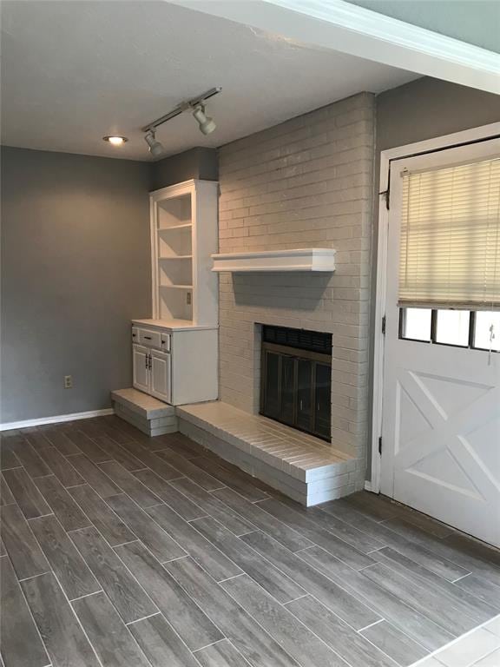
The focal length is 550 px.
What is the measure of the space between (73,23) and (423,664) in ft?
9.59

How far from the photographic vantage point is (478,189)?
2740 mm

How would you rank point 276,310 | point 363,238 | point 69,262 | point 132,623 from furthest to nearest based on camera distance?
point 69,262 → point 276,310 → point 363,238 → point 132,623

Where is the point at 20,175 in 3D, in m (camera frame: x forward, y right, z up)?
(4.77, -2.00, 1.37)

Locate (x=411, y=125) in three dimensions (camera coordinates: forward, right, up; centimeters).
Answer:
(306, 91, 117)

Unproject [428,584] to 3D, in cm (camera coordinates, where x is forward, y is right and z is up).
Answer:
(250, 82, -115)

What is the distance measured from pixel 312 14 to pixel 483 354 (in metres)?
1.97

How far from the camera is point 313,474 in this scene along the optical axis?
3299mm

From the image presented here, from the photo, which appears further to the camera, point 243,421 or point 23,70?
point 243,421

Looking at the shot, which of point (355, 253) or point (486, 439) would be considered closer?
point (486, 439)

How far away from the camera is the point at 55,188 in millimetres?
4930

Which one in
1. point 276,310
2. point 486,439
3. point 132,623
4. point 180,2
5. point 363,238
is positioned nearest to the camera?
point 180,2

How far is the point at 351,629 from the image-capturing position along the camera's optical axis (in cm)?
219

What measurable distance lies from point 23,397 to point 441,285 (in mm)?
3764

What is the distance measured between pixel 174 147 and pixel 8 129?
131 cm

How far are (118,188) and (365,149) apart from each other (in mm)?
2781

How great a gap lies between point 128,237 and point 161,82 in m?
2.42

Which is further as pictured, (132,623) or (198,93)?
(198,93)

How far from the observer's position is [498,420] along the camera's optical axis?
8.95 ft

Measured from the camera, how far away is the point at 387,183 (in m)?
3.23

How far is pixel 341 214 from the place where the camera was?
3.49m

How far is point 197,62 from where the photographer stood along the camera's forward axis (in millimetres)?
2787

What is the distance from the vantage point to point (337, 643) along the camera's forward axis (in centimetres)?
211
